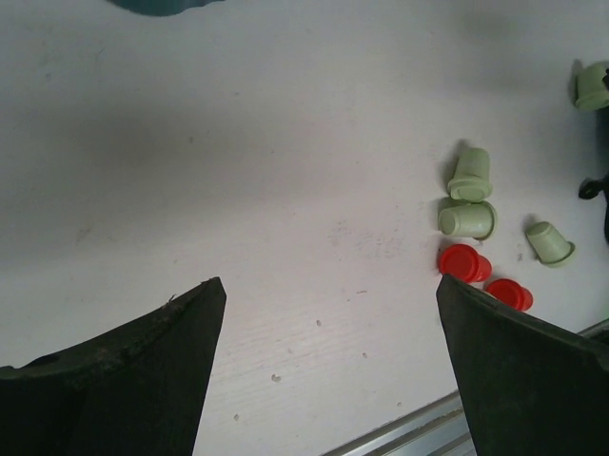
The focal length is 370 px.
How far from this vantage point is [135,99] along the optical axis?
0.727 ft

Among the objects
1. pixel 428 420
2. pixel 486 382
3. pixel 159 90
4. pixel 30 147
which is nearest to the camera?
pixel 486 382

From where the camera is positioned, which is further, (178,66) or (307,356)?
(307,356)

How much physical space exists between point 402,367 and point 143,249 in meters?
0.232

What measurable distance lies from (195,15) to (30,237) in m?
0.166

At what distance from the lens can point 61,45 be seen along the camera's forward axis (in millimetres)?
204

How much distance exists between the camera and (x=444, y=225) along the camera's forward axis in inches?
13.07

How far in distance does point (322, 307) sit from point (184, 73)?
18.8cm

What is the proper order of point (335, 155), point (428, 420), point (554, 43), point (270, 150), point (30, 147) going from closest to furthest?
1. point (30, 147)
2. point (270, 150)
3. point (335, 155)
4. point (428, 420)
5. point (554, 43)

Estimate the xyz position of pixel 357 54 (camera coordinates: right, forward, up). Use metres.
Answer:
(0.041, 0.295, 0.139)

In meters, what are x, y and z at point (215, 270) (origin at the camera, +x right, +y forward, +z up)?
(-0.059, 0.246, -0.027)

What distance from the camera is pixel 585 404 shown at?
69 millimetres

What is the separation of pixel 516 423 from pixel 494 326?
24 mm

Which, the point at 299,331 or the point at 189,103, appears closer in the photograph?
the point at 189,103

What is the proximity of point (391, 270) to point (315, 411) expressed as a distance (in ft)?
0.418

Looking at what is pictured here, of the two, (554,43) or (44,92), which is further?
(554,43)

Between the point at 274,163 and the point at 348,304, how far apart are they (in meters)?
0.124

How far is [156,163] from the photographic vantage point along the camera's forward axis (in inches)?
8.97

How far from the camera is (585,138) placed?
0.454 meters

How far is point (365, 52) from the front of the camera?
0.298m

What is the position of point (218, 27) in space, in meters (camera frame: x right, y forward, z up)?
(-0.057, 0.243, 0.134)

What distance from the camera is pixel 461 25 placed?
13.73 inches

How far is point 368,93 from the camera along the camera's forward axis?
0.987 ft
